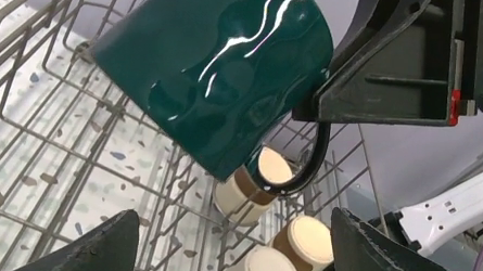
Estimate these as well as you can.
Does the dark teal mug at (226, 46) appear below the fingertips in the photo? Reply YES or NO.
NO
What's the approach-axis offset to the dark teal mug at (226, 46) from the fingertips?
5.8 cm
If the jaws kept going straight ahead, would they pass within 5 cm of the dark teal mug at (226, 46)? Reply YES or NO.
YES
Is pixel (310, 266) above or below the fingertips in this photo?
below
